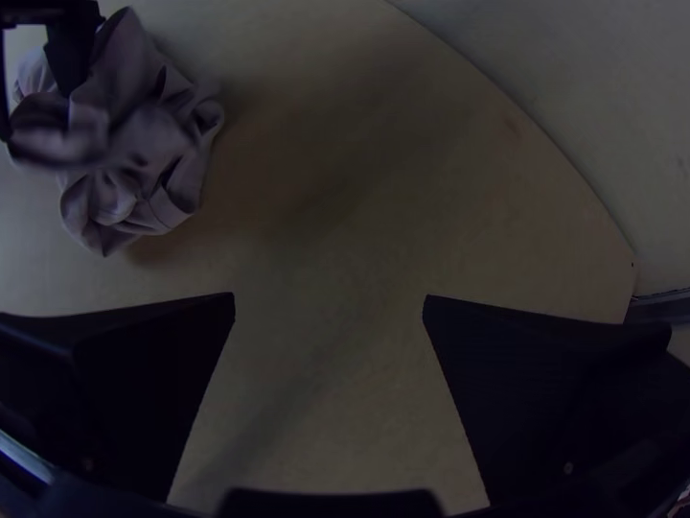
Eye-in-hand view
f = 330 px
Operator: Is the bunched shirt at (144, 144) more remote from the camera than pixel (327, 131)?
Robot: no
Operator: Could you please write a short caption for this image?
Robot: A crumpled cloth rests on a dim, tan surface beyond a gripper's open black fingers.
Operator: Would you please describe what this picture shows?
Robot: In a dimly lit view from a gripper's camera, two dark gripper fingers reach over a plain tan surface, with a crumpled greyish-purple cloth at the upper left and another dark object touching it.
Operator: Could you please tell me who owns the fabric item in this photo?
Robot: I'm sorry, but the photo doesn't show who owns it.
